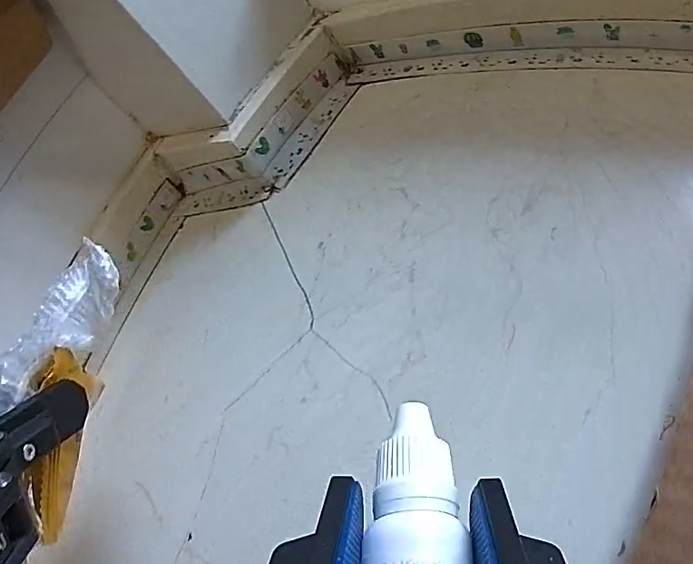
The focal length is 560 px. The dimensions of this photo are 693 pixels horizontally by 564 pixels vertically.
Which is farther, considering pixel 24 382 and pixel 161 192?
pixel 161 192

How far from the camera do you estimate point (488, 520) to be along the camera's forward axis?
0.097 m

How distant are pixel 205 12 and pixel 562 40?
21.3cm

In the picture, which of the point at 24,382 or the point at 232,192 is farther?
the point at 232,192

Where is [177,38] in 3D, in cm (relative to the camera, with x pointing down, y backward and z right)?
(-14.6, -30.3, -10.2)

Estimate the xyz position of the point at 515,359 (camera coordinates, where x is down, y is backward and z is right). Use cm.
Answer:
(2.9, -20.5, 6.4)

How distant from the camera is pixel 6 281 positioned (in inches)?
12.65

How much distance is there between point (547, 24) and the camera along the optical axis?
28.8 cm

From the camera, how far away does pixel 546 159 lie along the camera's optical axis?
255mm

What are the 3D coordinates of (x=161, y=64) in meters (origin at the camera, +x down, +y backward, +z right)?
(-0.134, -0.313, -0.114)

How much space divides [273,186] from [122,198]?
4.67 inches

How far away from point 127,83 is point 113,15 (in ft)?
0.203

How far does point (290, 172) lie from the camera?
1.163 ft

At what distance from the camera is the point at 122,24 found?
290mm

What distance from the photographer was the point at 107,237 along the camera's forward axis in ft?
1.227

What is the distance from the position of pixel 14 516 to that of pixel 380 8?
0.344m

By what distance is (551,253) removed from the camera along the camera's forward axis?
0.733 ft

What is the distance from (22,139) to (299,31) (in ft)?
0.663

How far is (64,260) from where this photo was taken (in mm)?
354

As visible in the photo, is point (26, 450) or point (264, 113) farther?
point (264, 113)
